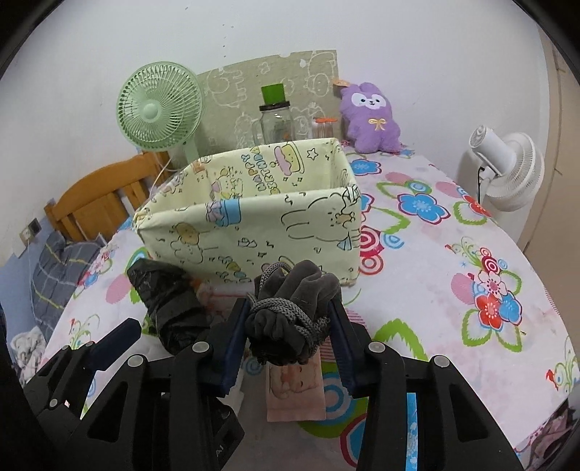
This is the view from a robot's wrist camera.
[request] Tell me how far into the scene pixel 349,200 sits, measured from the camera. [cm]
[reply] 14.1 cm.
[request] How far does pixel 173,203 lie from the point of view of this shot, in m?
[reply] 0.223 m.
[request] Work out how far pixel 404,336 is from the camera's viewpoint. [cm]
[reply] 15.1 cm.
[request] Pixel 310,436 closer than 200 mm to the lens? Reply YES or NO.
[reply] YES.
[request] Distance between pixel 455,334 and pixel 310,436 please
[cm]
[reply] 13.8 cm.
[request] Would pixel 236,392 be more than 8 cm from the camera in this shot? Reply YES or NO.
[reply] YES.
